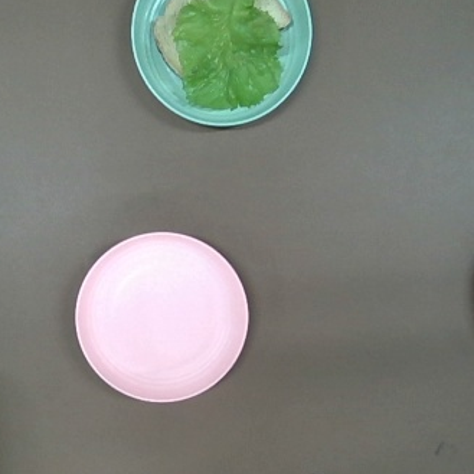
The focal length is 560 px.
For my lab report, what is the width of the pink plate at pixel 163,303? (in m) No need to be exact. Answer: Best guess: 0.20 metres.
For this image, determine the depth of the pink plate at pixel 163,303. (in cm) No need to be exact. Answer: 66 centimetres, roughly.
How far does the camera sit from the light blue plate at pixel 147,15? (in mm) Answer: The camera is 618 millimetres from the light blue plate at pixel 147,15.
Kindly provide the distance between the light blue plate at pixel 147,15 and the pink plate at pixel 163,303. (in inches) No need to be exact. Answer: Around 13 inches.
